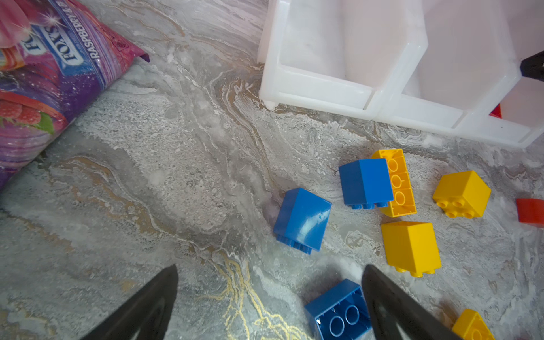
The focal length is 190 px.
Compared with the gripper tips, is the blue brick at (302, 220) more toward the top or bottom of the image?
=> top
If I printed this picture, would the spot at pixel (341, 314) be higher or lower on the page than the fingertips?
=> lower
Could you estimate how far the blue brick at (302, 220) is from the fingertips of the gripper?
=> 6.3 cm
